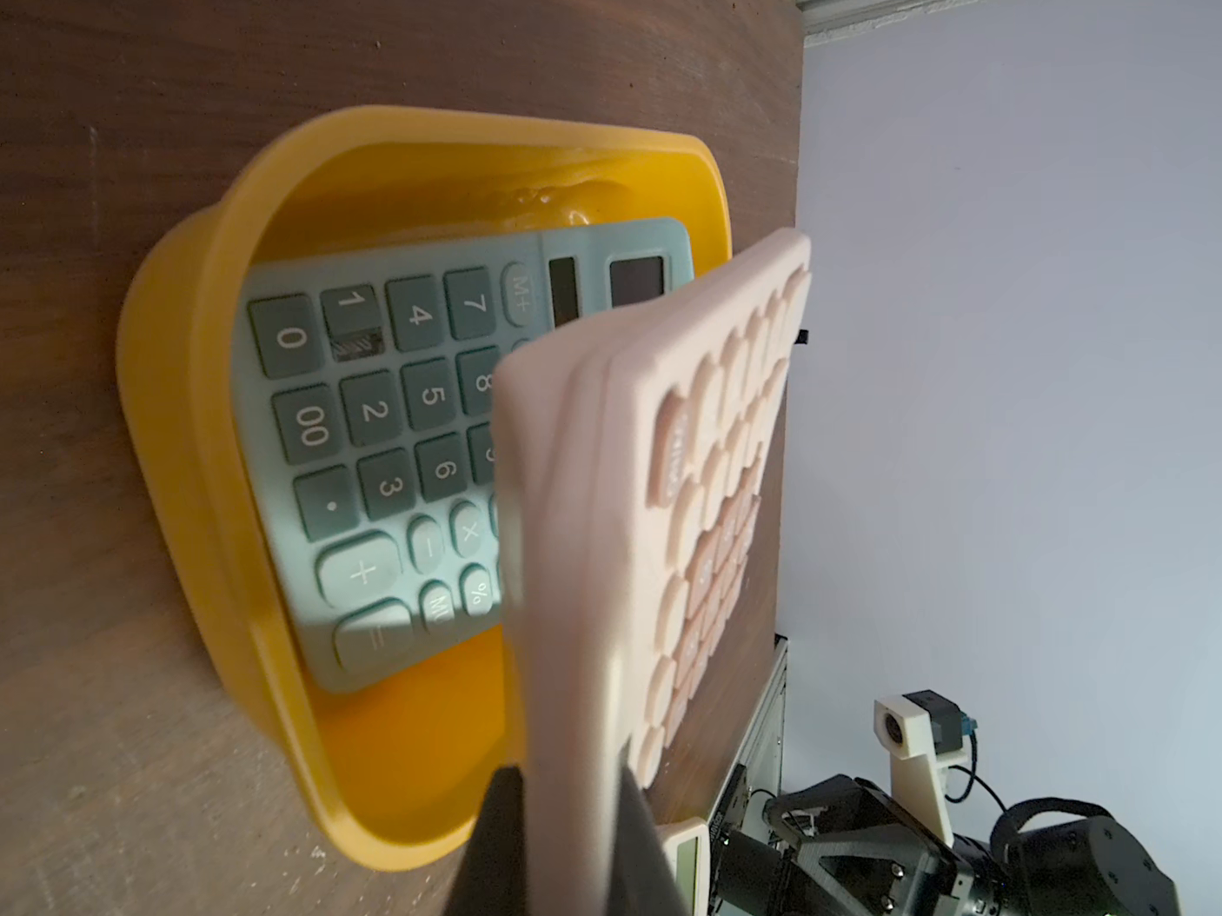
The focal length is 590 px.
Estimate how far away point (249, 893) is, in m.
0.18
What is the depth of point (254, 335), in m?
0.14
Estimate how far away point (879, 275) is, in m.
0.63
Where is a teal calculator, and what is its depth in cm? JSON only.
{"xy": [375, 400], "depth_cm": 15.7}
